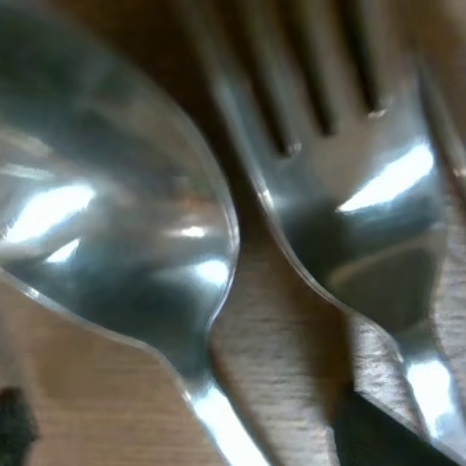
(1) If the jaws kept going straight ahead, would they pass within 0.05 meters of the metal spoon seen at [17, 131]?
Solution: no
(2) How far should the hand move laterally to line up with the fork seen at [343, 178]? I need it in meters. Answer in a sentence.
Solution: Measured sideways from the fingers, the position of the fork seen at [343, 178] is 0.027 meters right.
